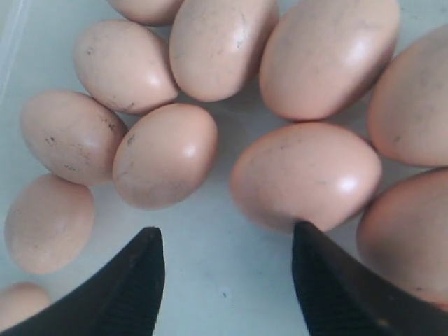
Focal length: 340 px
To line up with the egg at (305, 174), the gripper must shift right.
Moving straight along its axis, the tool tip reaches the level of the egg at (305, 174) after 7 millimeters.
